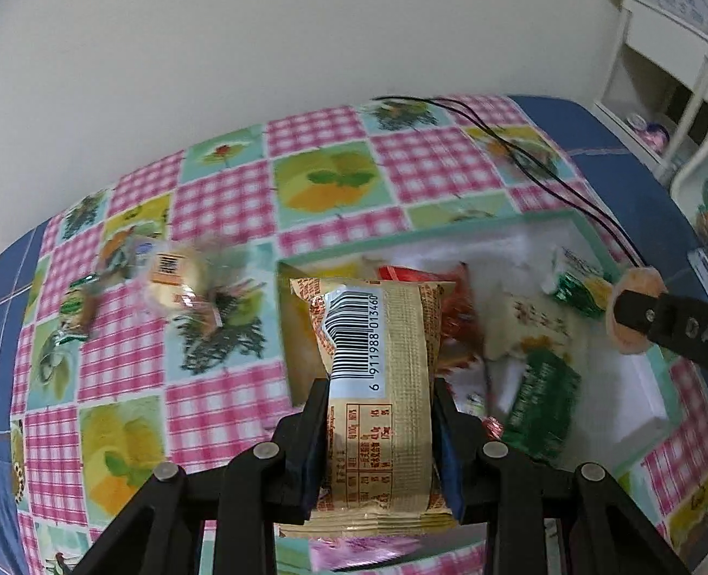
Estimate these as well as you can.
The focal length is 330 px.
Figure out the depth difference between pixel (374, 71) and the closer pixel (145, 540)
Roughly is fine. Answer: 351 mm.
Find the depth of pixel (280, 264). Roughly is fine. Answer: 259 mm.
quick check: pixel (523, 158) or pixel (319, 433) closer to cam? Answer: Pixel (319, 433).
